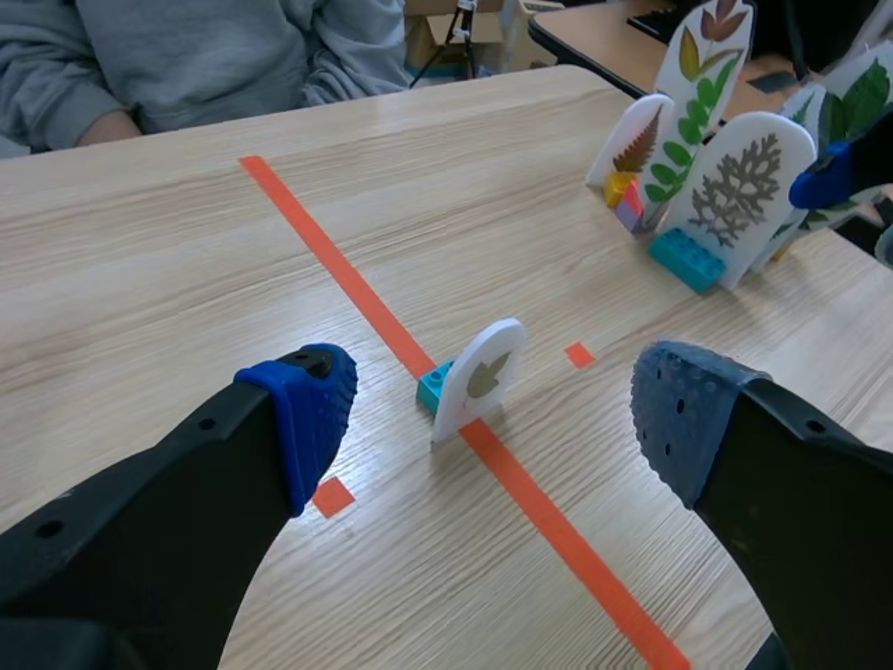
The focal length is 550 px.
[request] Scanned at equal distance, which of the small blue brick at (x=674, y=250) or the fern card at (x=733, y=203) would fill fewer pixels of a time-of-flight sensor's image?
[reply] the small blue brick
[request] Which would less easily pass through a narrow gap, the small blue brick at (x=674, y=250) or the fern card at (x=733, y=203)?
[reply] the fern card
